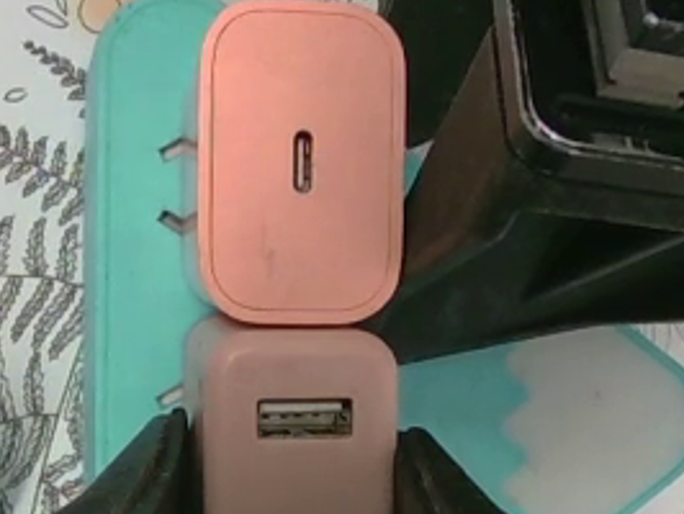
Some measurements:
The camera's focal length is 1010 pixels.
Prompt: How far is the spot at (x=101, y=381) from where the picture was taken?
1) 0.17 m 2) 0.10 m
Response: 1

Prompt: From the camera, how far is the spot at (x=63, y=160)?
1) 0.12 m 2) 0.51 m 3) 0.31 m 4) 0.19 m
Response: 4

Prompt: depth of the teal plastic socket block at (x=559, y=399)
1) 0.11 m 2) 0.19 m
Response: 2

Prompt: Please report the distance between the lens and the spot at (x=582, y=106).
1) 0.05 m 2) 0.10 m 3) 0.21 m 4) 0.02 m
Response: 2

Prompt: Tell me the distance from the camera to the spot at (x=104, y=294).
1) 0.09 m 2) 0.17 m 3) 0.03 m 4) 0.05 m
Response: 2

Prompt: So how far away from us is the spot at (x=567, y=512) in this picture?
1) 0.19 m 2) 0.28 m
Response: 1

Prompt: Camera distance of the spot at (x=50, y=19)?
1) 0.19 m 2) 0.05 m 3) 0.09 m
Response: 1

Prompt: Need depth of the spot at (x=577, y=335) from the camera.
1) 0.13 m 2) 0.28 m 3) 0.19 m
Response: 3

